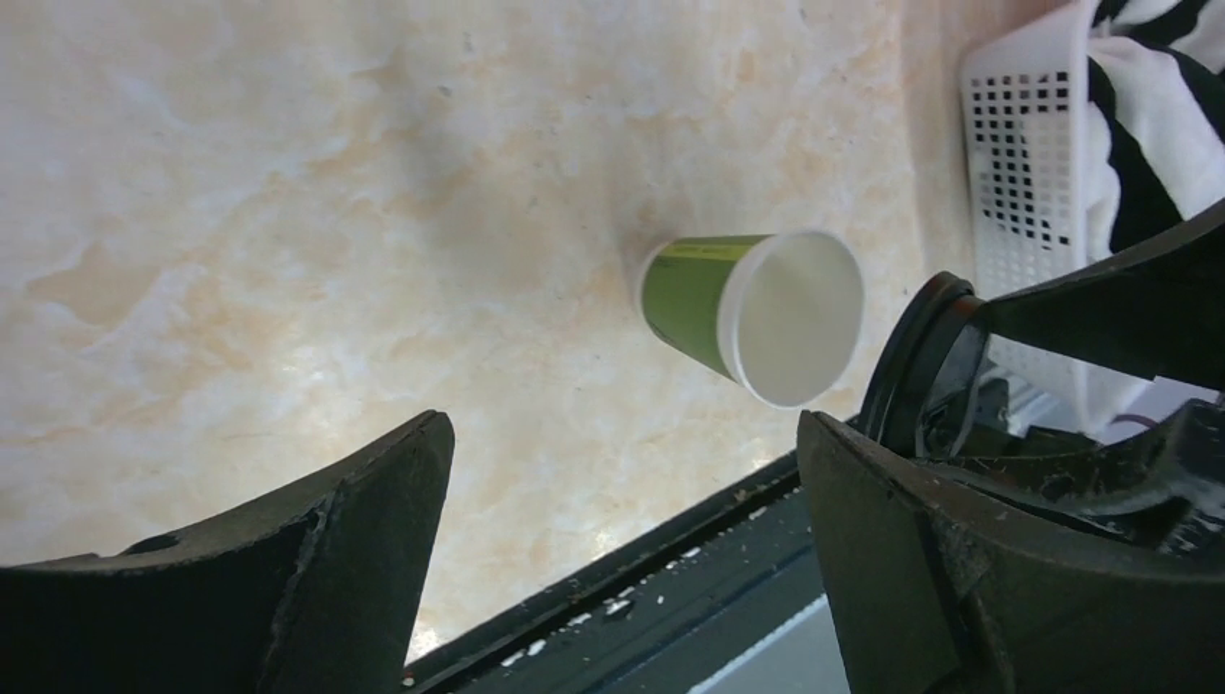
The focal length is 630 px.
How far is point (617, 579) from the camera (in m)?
0.423
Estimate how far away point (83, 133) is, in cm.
23.5
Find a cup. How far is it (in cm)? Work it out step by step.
Position in the image: (767, 333)
Edges: (649, 328), (862, 316)
Size in pixels = √((862 - 649)² + (328 - 316)²) = 213 px
Physical size ≈ 11.5 cm
Depth = focal length · physical size / size in pixels = 630 · 11.5 / 213 = 34.0 cm
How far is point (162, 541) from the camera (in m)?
0.076
